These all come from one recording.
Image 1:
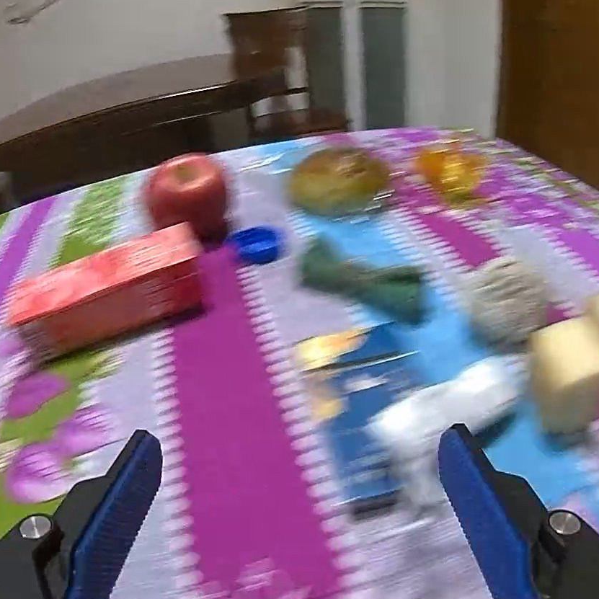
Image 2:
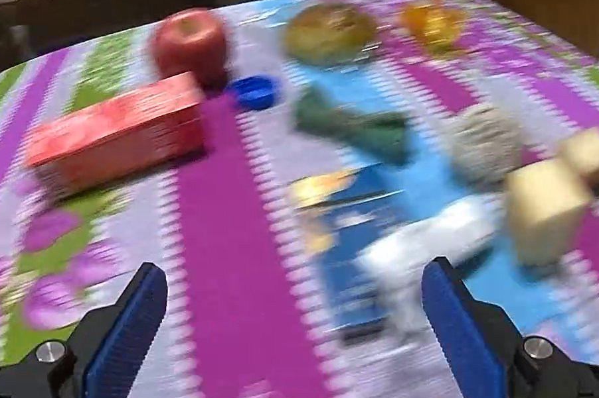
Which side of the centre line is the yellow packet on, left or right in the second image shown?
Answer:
right
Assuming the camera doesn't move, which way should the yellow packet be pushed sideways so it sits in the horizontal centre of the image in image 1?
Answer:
left
